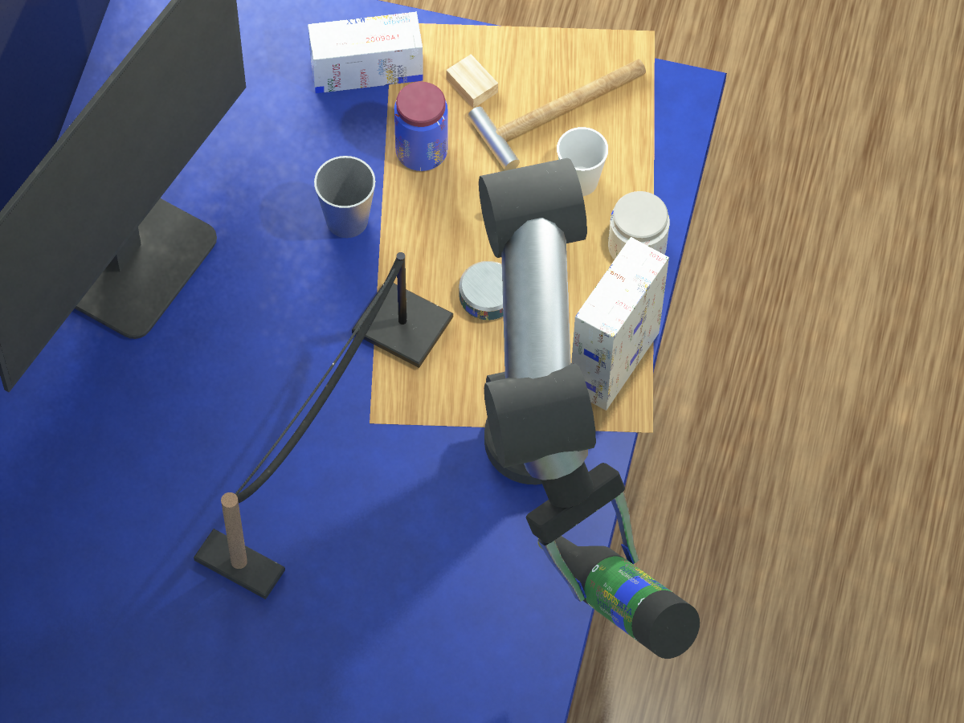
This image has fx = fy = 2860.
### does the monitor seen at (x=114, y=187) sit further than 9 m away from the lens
no

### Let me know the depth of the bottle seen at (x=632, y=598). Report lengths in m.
3.59

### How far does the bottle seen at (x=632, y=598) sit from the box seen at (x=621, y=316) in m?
0.51

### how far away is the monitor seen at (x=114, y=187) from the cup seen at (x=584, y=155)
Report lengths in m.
0.73

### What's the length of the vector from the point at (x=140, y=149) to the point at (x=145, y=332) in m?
0.29

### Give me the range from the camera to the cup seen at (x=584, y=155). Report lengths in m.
4.30

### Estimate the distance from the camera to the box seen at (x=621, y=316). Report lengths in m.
3.95

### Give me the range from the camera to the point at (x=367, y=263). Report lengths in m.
4.24

